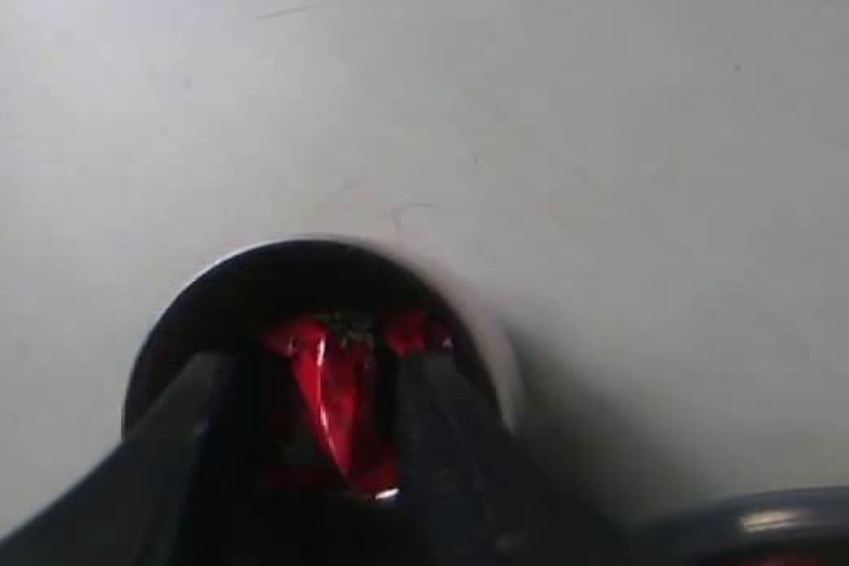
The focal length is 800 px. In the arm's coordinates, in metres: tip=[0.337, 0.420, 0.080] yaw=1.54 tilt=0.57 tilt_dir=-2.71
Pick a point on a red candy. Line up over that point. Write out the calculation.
Red candy: at (341, 395)
Where the gripper would land: (372, 387)
Offset right in the image: about -0.006 m
Offset up in the image: about -0.001 m
Image right, in the arm's axes = (cos(yaw), sin(yaw)) = (cos(1.54), sin(1.54)) = (0.031, 1.000)
Image up, in the arm's axes = (-sin(yaw), cos(yaw)) = (-1.000, 0.031)
Move = offset right * image right + offset up * image up = -0.006 * (0.031, 1.000) + (-0.001) * (-1.000, 0.031) = (0.001, -0.006) m
New position = tip + move = (0.337, 0.420) + (0.001, -0.006) = (0.338, 0.414) m
Distance to move = sqrt(0.001^2 + (-0.006)^2) = 0.006 m
Lined up to begin with (within 0.02 m)? 0.006 < 0.02, so yes
